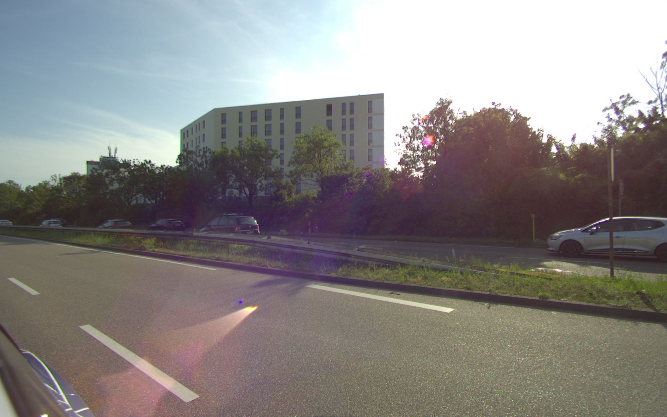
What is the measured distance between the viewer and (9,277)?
900 cm

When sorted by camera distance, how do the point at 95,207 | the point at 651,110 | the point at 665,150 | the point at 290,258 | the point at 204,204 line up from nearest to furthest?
the point at 290,258 < the point at 665,150 < the point at 651,110 < the point at 204,204 < the point at 95,207

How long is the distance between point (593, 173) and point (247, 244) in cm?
1946

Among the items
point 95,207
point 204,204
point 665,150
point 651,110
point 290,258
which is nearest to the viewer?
point 290,258

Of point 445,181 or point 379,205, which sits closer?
point 445,181

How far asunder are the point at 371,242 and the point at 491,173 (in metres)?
7.87

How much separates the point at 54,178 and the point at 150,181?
4246cm

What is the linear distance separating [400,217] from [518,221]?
7218mm

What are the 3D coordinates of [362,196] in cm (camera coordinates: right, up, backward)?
(262, 79, -2687)

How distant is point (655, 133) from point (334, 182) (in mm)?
20577

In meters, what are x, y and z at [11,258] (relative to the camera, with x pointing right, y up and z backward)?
(-12.56, -1.97, -13.74)

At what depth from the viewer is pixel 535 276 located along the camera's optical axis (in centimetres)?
683

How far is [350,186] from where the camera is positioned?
96.5ft

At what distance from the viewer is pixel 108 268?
1019 cm

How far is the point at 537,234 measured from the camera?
710 inches

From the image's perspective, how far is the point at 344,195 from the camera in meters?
28.7

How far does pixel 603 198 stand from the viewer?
57.3ft

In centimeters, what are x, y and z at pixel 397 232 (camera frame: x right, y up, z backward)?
(478, -170, -2379)

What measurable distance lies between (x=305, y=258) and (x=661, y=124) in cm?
2303

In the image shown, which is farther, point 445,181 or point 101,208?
point 101,208

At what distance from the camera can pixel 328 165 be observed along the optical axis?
29903mm

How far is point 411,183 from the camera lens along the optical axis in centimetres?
2599
